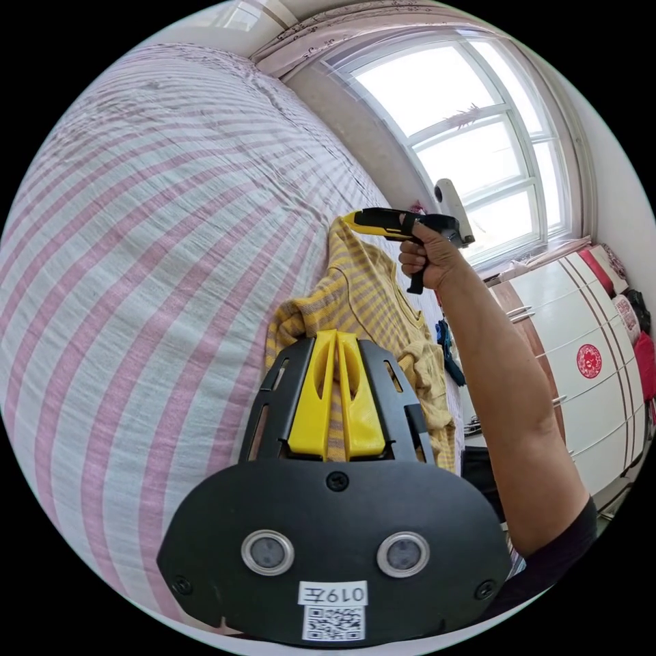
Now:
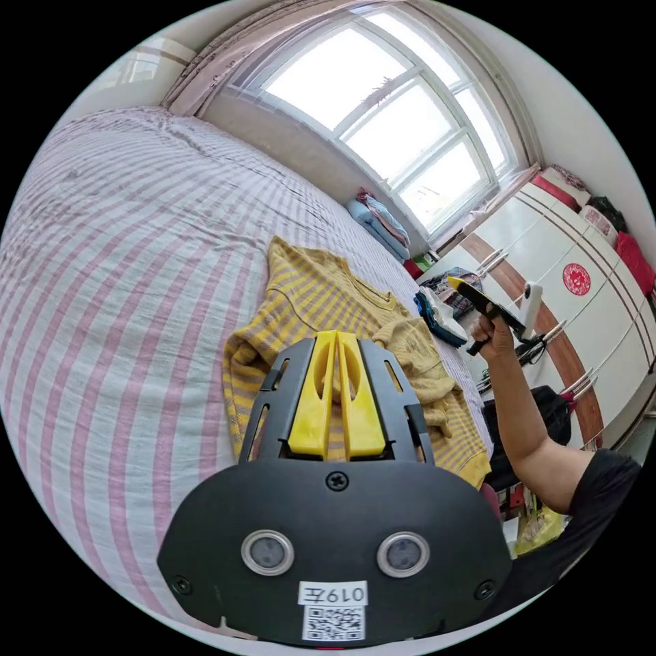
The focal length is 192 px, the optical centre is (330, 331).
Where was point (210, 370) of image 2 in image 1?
[255, 329]
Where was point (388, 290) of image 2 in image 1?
[419, 308]
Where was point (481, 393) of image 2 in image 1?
[465, 436]
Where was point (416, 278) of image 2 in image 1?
[440, 305]
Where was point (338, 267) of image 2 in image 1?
[388, 270]
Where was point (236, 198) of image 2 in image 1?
[309, 168]
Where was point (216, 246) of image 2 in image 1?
[285, 205]
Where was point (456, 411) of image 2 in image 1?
[444, 446]
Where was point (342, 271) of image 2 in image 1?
[388, 275]
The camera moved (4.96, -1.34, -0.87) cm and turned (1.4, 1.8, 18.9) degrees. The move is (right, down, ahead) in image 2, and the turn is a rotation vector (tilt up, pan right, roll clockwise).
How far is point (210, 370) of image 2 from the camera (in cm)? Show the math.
Match in image 1: (255, 329)
Lens distortion: too large to triangulate
Estimated depth ≈ 15.7 cm
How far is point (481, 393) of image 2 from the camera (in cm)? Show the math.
Match in image 1: (465, 436)
Lens distortion: too large to triangulate
Estimated depth ≈ 130.0 cm
